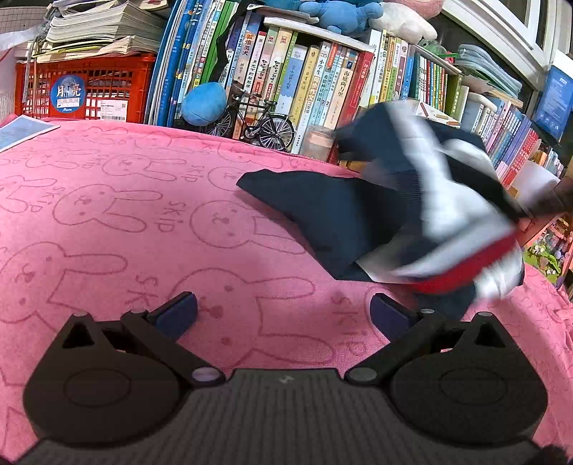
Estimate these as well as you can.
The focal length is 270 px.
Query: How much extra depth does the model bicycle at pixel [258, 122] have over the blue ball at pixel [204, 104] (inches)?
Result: 3.1 inches behind.
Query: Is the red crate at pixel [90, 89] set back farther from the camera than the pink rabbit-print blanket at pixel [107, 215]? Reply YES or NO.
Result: YES
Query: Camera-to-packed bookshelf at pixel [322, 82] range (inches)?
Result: Depth: 16.2 inches.
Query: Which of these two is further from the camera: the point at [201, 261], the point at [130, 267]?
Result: The farther one is the point at [201, 261].
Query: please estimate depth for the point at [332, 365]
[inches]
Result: That's 5.4 inches.
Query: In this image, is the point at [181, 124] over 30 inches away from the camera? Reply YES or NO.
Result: NO
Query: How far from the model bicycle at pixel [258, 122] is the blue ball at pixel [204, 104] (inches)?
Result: 4.2 inches
